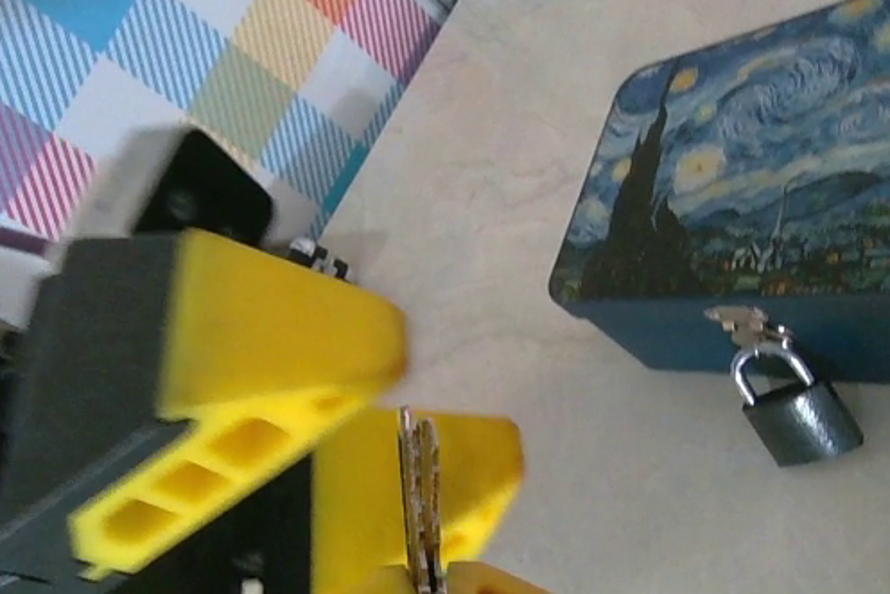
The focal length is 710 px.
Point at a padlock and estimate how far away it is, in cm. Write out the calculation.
Position in the image: (801, 419)
Edge pixels: (752, 347), (826, 457)
Span in the image = √((826 - 752)² + (457 - 347)²) = 133 px
Actual span ≈ 4.8 cm
Distance = focal length × actual span / span in the image = 710 × 4.8 / 133 = 25.6 cm
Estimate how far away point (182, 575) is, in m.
0.159
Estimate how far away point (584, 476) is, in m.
0.346
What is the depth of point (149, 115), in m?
0.686
